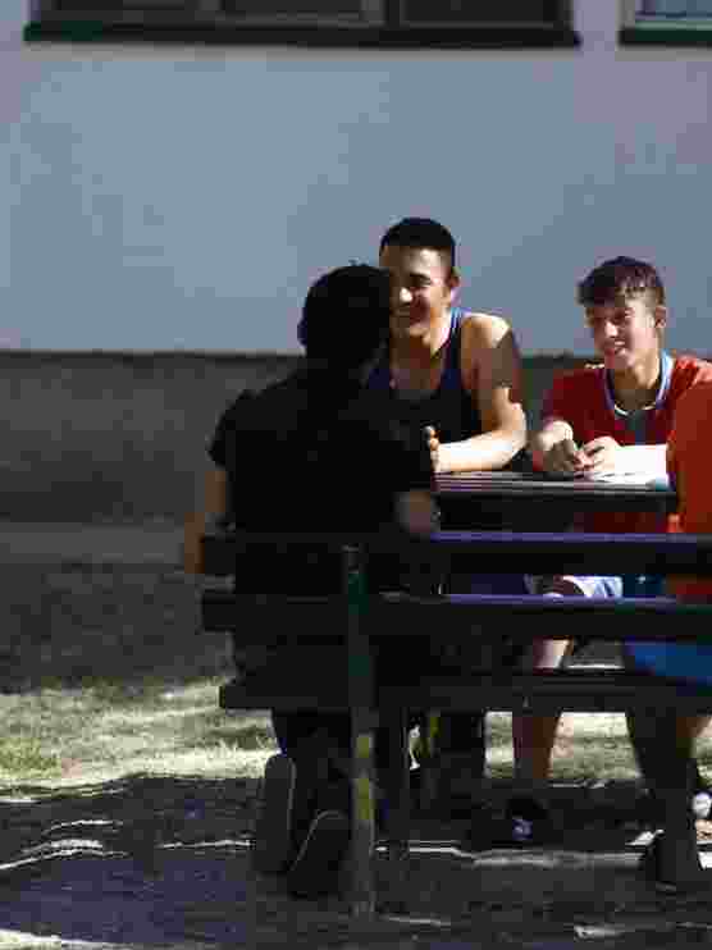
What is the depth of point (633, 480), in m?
12.328
